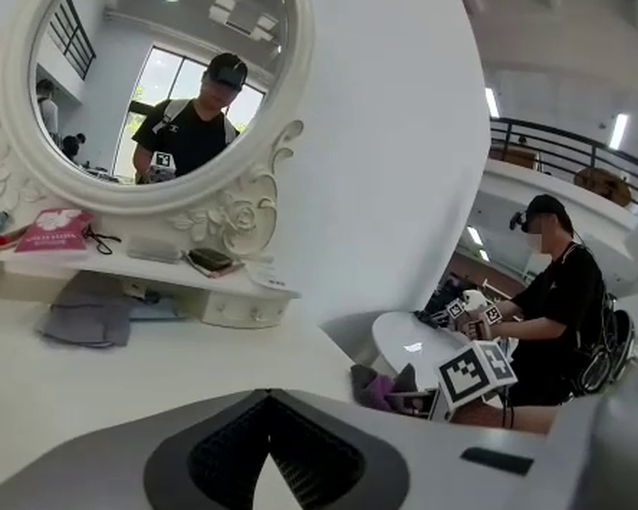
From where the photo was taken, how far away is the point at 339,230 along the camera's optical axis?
0.66 metres

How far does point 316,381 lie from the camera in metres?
0.34

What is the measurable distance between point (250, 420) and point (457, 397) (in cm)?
27.4

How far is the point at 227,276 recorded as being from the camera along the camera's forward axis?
34.4cm

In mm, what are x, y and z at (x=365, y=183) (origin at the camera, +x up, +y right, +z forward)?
(214, 142, 658)

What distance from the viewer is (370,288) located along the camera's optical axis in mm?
897

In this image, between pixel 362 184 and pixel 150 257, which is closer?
pixel 150 257

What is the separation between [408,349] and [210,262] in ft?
2.23

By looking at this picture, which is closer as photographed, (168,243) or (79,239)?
(79,239)

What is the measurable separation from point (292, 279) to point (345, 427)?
1.815 ft

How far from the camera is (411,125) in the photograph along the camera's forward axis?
69.8cm

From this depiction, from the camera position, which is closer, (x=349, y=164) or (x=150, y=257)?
(x=150, y=257)

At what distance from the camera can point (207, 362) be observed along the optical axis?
254 mm

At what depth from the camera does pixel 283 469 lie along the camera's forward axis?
0.245ft

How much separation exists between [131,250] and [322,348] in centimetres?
41.4

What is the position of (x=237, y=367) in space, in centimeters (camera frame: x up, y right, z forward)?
(-16.6, -11.6, 27.7)

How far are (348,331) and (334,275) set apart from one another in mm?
349

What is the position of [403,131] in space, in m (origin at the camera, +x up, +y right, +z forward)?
(0.400, 0.282, 0.680)

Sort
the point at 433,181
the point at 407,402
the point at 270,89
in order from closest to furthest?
the point at 407,402
the point at 270,89
the point at 433,181

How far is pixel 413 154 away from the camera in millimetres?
759

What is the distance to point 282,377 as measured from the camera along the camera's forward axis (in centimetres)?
30.5

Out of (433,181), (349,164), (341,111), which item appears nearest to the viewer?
(341,111)

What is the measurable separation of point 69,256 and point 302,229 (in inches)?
19.30
